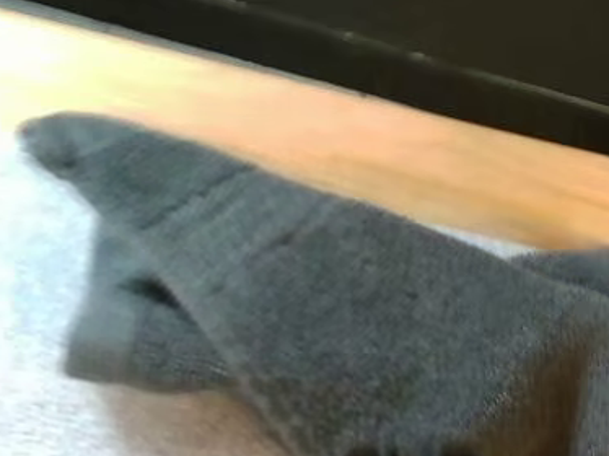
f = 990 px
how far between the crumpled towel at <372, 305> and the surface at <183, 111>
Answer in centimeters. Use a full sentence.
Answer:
Between the crumpled towel at <372, 305> and the surface at <183, 111>, the distance is 11.3 cm.
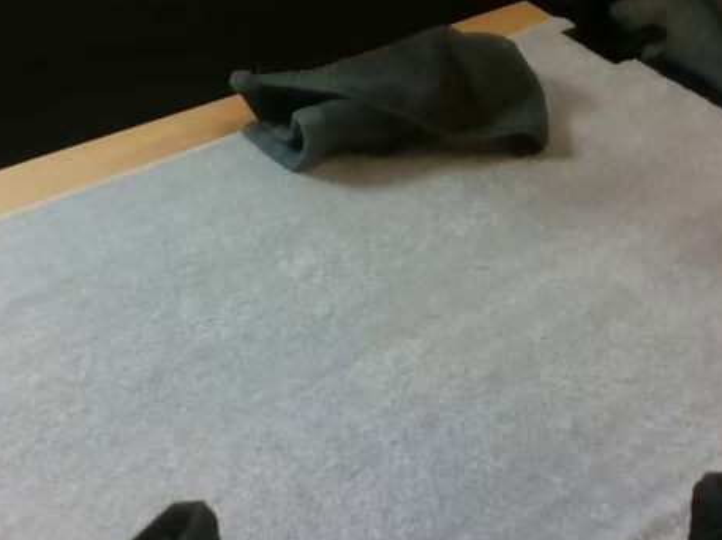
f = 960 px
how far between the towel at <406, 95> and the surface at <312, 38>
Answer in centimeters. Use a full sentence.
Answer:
Between the towel at <406, 95> and the surface at <312, 38>, the distance is 19.2 cm.
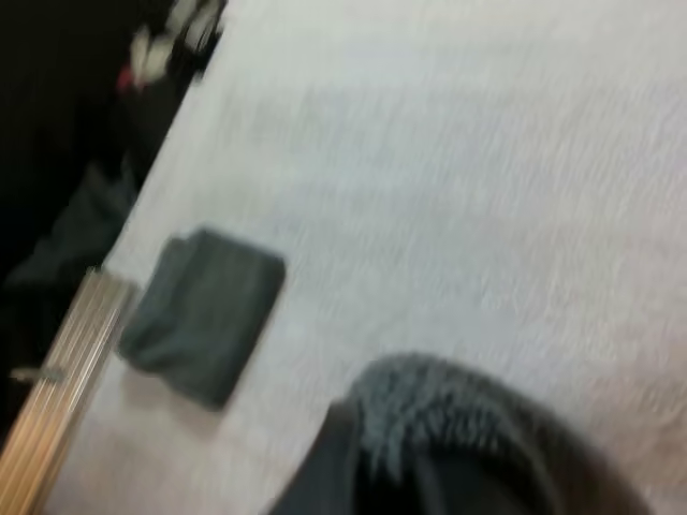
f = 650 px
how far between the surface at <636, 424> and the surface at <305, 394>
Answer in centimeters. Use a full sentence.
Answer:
Between the surface at <636, 424> and the surface at <305, 394>, the distance is 25.6 cm.
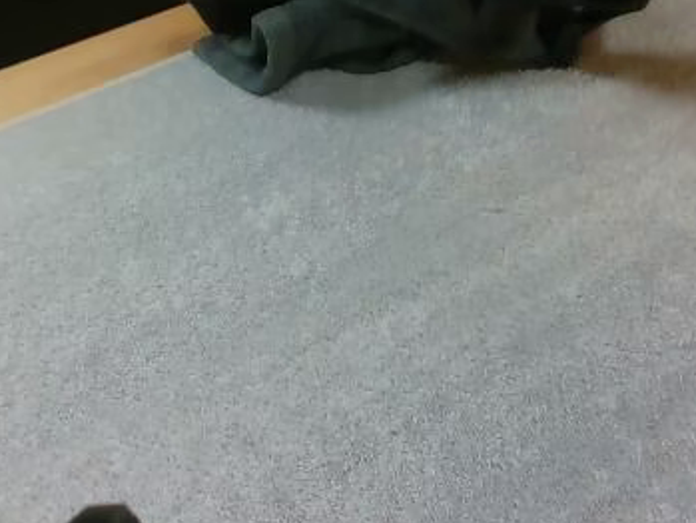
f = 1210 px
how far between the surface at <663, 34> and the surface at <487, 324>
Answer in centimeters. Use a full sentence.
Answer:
Between the surface at <663, 34> and the surface at <487, 324>, the distance is 28.2 cm.
